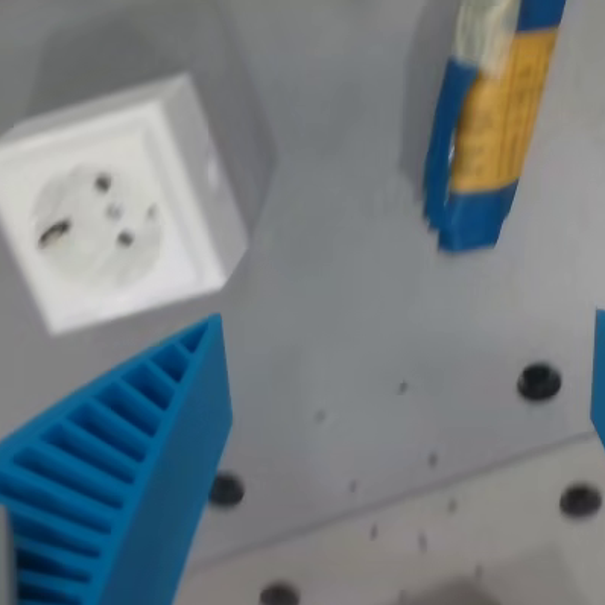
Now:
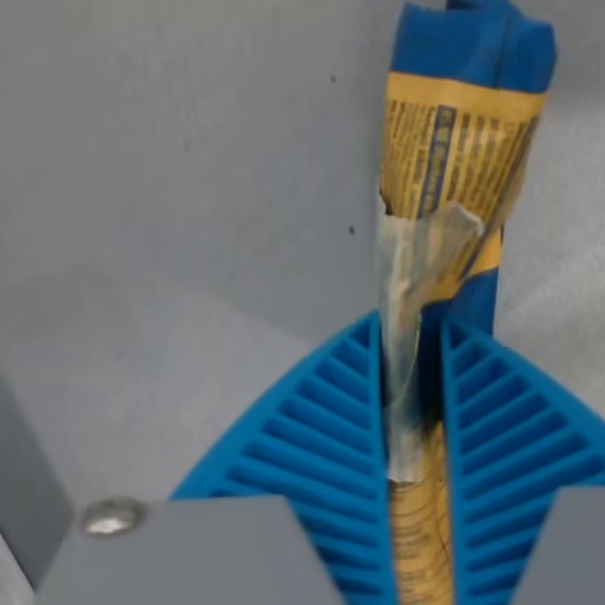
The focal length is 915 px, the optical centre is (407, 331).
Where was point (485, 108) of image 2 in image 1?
out of view
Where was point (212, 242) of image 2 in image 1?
out of view
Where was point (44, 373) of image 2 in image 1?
[254, 32]
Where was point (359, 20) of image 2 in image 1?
out of view
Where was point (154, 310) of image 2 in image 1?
out of view
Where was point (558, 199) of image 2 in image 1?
out of view
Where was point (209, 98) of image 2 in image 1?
out of view
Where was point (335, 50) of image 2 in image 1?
out of view
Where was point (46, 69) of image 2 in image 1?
out of view
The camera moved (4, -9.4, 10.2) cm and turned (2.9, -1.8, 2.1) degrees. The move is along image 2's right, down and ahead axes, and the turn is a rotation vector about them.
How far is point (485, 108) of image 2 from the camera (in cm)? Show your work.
Match in image 1: out of view, so can't triangulate
Depth by eye ≈ 15.2 cm
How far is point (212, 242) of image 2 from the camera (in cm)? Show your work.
Match in image 1: out of view, so can't triangulate
Depth by eye ≈ 20.6 cm
